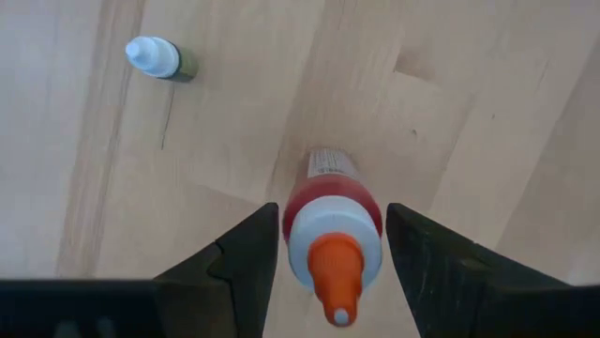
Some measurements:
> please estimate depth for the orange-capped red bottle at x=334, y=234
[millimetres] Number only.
80
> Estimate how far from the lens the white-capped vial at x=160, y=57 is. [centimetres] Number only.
13.4
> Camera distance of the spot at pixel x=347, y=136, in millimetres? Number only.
174
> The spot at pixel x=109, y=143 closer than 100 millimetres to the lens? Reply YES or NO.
NO
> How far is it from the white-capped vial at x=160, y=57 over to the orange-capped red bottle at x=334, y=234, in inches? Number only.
4.4
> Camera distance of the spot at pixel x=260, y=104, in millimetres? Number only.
173
